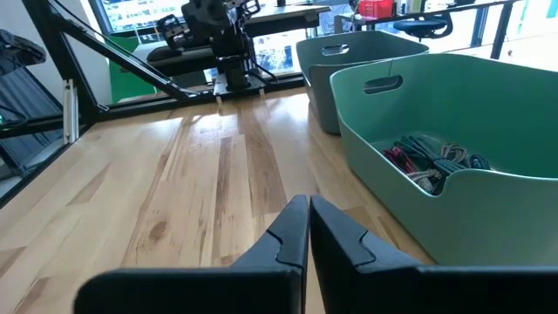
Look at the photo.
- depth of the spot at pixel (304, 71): 61.5cm
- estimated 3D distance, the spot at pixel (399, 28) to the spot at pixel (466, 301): 327.4cm
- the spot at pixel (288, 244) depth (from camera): 6.7cm
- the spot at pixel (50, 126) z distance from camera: 68.5cm
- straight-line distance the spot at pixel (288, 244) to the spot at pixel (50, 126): 84.8cm
